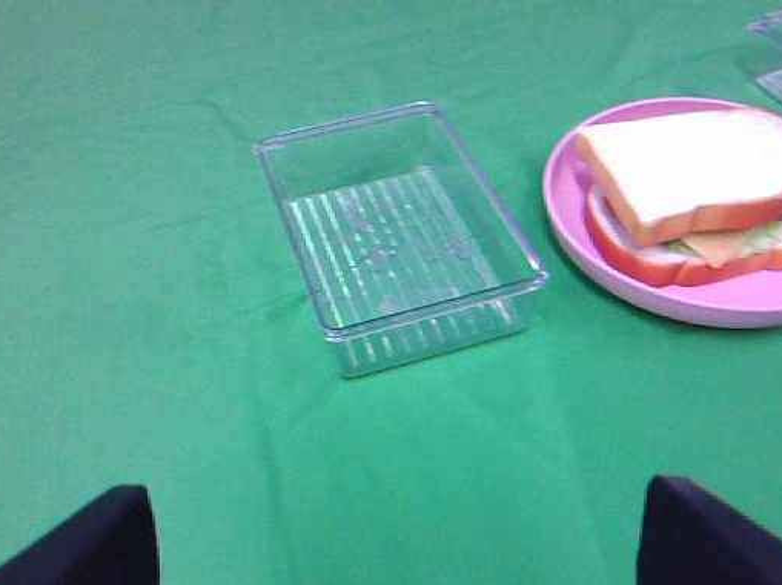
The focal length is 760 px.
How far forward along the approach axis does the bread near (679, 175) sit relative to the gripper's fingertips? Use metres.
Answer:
around 0.369 m
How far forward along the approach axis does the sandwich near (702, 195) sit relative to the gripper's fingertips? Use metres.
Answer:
around 0.351 m
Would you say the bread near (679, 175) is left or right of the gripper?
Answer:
right
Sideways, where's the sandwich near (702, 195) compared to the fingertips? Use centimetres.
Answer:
right by 18.9 cm
